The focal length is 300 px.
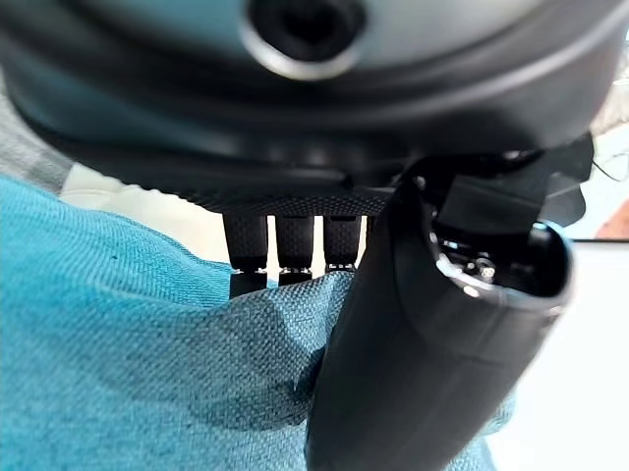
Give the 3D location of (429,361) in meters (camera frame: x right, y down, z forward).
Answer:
(0.022, 0.025, 0.065)

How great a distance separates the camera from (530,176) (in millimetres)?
61

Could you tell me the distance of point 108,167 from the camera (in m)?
0.064

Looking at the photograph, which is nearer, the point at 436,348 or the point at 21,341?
the point at 436,348

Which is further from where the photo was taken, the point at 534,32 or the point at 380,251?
the point at 380,251

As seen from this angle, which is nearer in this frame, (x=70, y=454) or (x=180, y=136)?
(x=180, y=136)

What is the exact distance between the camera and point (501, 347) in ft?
0.193

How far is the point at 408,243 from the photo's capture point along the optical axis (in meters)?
0.063

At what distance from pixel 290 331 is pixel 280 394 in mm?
20

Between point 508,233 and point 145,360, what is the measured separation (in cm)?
11.2

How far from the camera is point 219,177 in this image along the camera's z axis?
0.216ft

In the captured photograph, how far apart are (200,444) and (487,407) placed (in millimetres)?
86

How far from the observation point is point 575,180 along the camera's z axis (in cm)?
7.5

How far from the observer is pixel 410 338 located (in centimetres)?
6.6

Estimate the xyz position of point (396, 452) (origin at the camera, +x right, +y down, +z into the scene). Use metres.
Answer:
(0.018, 0.054, 0.078)

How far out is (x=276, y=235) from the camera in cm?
12.0

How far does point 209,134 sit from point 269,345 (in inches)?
2.59

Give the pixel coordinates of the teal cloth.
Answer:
[128,373]
